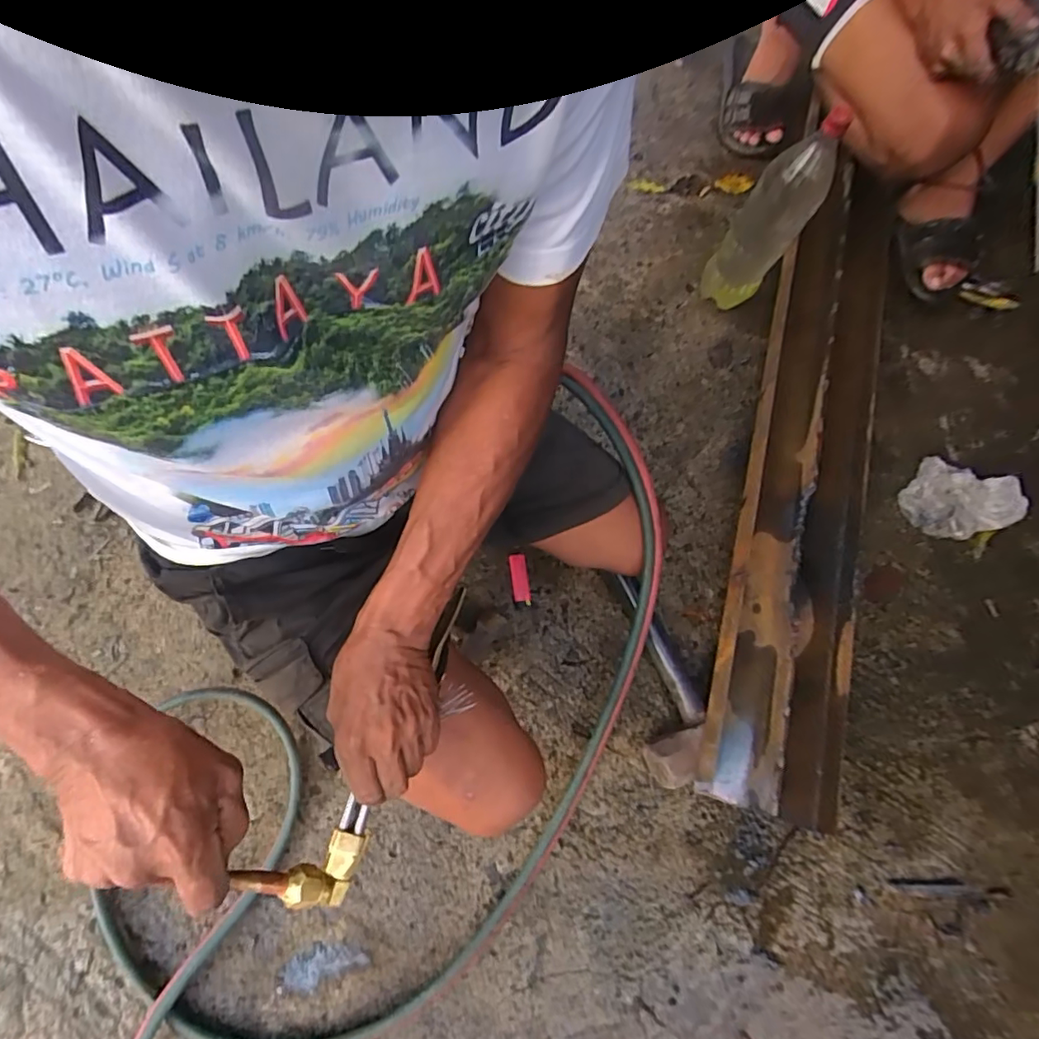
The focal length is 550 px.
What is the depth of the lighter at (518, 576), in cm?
77.8
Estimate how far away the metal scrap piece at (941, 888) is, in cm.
69.7
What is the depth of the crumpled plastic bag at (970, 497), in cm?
80.9
